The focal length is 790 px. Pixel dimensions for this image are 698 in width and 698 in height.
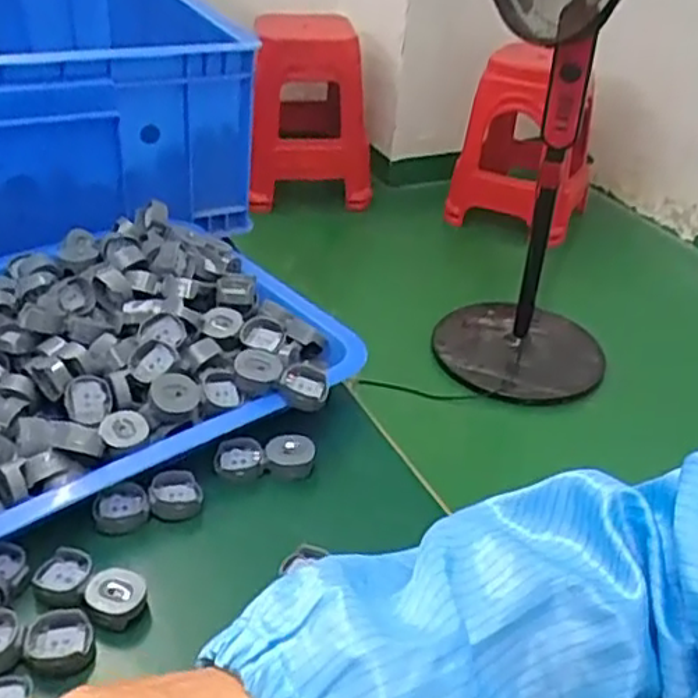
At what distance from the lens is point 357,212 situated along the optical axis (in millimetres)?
2461

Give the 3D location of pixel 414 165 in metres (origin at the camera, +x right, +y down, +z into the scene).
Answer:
(0.203, -0.571, 2.462)

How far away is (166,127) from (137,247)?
12.0 centimetres

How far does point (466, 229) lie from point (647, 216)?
0.574 metres

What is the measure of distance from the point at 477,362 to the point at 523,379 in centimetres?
10.4

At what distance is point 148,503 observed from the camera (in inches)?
17.00

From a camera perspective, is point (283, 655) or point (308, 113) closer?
point (283, 655)

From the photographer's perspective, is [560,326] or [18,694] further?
[560,326]

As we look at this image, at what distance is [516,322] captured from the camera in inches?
71.91

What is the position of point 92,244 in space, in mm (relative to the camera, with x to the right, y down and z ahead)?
(-186, -76, 569)

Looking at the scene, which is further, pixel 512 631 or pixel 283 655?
pixel 512 631

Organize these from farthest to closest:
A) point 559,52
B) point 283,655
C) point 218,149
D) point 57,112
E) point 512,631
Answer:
1. point 559,52
2. point 218,149
3. point 57,112
4. point 512,631
5. point 283,655

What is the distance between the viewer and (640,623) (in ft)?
1.070

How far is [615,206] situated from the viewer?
2.475 metres

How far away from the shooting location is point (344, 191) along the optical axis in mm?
2396

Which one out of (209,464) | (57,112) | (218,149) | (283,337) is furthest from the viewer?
(218,149)

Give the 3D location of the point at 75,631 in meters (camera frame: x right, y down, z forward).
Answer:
(-0.126, 0.130, 0.365)

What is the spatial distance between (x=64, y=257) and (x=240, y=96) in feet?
0.664

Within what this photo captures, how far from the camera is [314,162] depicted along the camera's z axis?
2.198m

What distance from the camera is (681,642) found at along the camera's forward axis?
32.2cm

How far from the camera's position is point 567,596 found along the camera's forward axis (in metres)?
0.334

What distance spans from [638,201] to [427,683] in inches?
94.05

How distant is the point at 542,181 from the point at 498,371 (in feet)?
1.367
